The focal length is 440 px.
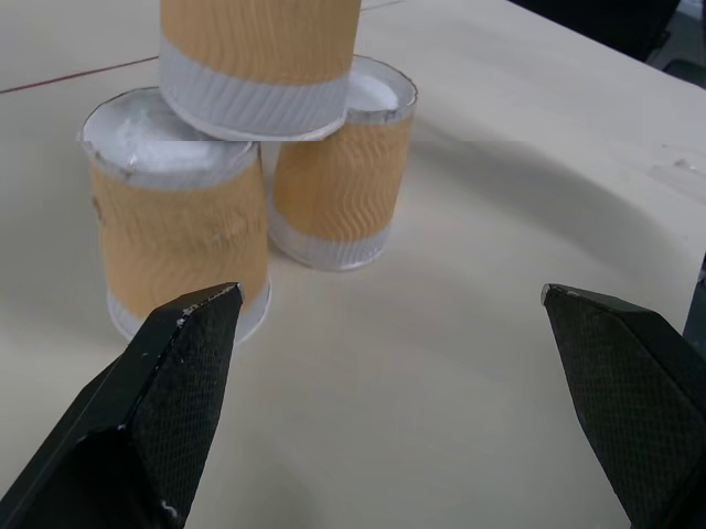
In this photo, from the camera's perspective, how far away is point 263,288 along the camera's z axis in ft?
0.58

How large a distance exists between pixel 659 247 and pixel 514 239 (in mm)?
113

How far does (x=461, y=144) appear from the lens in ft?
1.05

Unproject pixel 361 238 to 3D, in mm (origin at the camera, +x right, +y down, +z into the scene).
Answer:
(4, -13, 209)

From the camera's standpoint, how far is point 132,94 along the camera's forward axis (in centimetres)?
14.1

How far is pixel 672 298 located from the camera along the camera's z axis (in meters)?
0.26

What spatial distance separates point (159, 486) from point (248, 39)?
0.11 m

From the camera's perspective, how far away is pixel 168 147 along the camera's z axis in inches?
5.03

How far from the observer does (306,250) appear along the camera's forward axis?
20.7 centimetres

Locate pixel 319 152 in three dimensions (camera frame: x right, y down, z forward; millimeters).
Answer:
(-14, -46, 176)

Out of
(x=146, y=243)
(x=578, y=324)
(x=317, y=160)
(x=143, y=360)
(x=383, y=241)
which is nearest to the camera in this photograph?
(x=143, y=360)

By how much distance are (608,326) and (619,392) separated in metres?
0.01

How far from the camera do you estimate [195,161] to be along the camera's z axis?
12.7 centimetres

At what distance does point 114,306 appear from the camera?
16.1cm

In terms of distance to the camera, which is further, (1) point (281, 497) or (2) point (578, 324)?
(1) point (281, 497)

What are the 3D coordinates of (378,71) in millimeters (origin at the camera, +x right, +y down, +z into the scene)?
(11, -87, 194)

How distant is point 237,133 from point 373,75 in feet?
0.28

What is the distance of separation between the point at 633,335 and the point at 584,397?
2.1cm

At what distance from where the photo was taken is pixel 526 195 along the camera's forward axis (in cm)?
29.6

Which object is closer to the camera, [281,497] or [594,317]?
[594,317]

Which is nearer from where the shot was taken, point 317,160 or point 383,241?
point 317,160

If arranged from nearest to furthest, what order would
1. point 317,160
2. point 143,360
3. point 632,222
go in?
point 143,360 < point 317,160 < point 632,222
